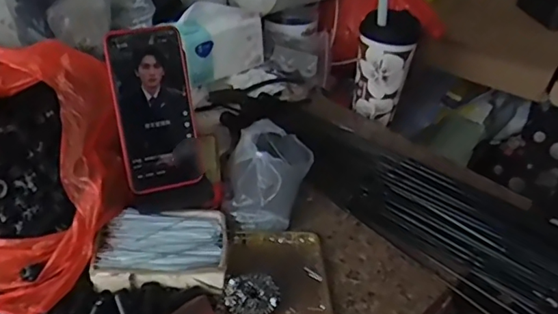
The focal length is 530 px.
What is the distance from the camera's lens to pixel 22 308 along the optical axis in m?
0.441

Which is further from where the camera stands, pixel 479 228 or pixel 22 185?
pixel 479 228

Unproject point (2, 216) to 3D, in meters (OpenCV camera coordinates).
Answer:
(-0.261, 0.056, 0.488)

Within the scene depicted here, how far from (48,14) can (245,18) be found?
0.886 feet

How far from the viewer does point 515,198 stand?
0.660 metres

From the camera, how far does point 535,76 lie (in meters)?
0.986

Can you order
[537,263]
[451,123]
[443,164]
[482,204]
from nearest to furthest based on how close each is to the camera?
[537,263] → [482,204] → [443,164] → [451,123]

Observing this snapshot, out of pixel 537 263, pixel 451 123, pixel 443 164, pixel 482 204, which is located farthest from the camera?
pixel 451 123

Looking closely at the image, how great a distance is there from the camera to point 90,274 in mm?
484

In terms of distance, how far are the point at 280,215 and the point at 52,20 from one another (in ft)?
1.282

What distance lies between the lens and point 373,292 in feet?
1.739

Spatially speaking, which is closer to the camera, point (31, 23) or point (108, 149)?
point (108, 149)

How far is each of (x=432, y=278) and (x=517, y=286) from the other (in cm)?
7.9

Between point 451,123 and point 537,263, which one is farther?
point 451,123

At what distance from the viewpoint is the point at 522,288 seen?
20.92 inches

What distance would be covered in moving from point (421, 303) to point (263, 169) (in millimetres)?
202

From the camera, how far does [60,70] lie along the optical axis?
1.734 ft

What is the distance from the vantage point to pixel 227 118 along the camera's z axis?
74.6cm

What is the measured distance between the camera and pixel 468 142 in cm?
118.8

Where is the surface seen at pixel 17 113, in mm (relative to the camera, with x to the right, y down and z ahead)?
(-289, -48, 569)

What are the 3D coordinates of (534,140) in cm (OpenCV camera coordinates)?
(59.3, -3.9, 127.7)

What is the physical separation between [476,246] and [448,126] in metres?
0.627

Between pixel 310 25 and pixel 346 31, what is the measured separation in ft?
0.248
